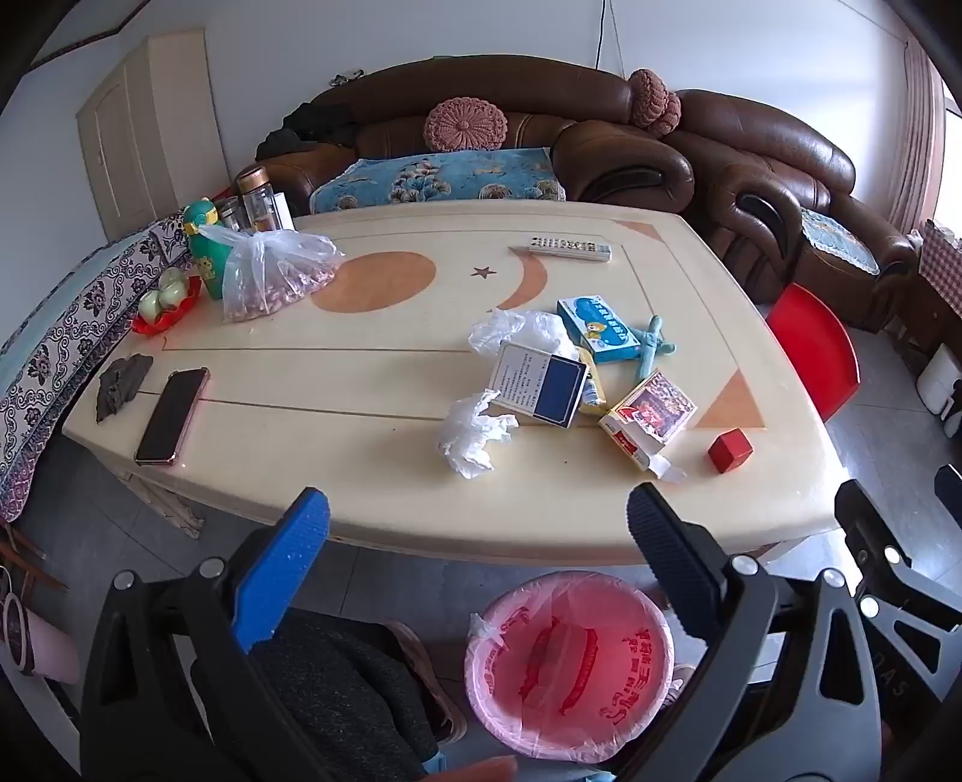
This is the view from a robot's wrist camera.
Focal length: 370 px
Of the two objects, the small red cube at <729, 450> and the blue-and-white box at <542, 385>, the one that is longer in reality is the blue-and-white box.
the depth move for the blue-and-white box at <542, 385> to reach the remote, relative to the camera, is farther
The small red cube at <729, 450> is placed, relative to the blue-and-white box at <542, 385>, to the right in this shot.
